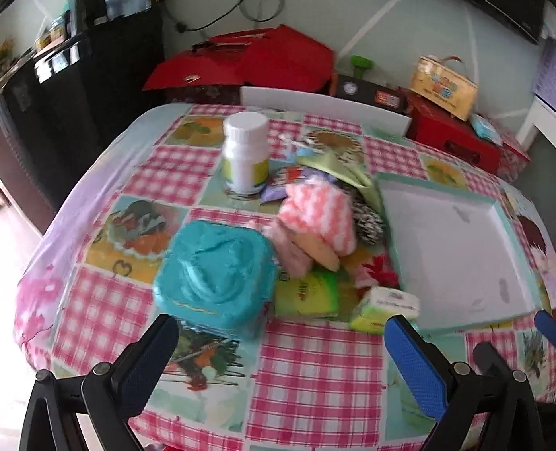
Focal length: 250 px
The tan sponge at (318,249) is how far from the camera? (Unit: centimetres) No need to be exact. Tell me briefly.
The tan sponge at (318,249) is at a depth of 22 cm.

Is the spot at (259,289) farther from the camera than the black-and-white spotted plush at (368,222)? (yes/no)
No

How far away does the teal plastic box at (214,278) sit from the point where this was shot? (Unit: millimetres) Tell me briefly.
The estimated depth of the teal plastic box at (214,278) from the camera is 158 mm.

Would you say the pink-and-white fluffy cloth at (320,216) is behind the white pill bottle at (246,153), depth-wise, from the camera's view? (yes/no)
No

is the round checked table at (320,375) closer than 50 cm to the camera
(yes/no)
Yes

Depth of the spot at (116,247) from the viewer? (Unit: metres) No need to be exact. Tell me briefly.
The depth of the spot at (116,247) is 0.26 m.

